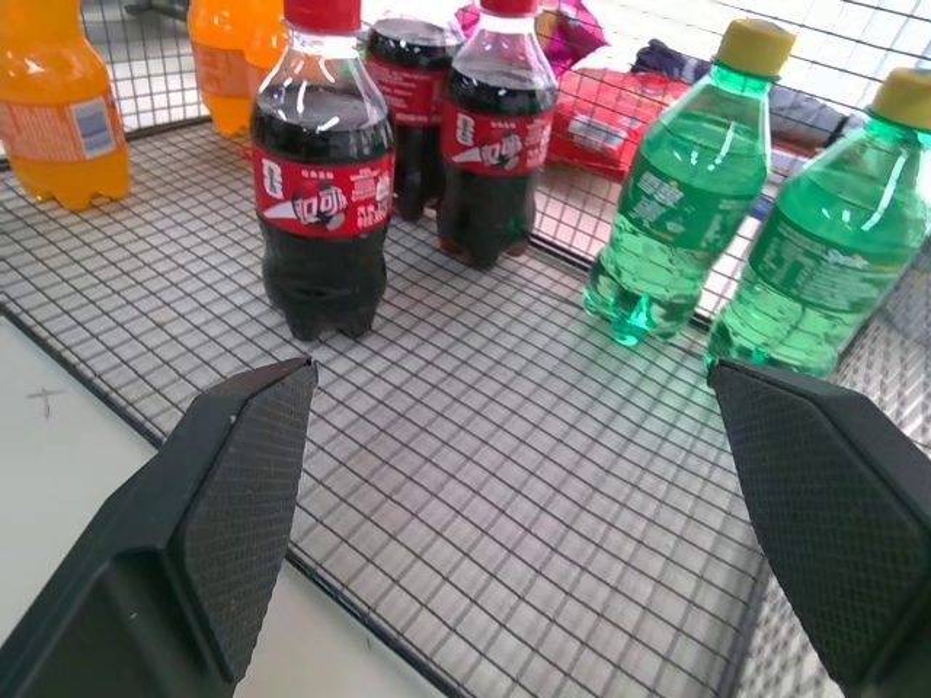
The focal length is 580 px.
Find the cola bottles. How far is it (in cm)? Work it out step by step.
Location: (323, 181)
Edge pixels: (254, 173), (393, 166)
Size in pixels = √((393 − 254)² + (173 − 166)²) = 139 px
True size ≈ 5.9 cm
Depth = focal length × true size ÷ size in pixels = 580 × 5.9 ÷ 139 = 24.6 cm
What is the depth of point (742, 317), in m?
0.277
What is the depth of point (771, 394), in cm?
8.2
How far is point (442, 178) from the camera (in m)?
0.336
